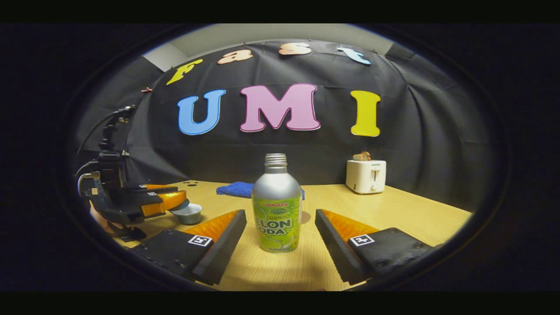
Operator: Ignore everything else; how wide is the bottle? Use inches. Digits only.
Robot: 2.5
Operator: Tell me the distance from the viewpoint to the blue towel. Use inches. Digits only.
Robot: 21.1
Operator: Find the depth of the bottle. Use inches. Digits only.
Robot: 6.3
